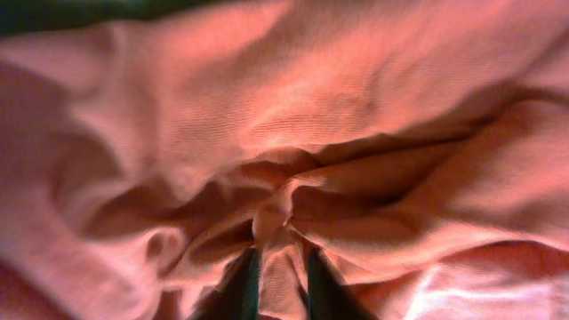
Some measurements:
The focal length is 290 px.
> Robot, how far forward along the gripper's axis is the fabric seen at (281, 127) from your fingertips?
1.8 cm
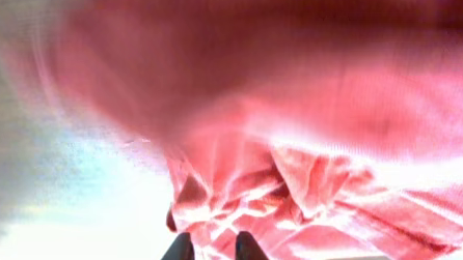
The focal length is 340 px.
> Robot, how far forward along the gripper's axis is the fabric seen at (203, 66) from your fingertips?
6.7 cm
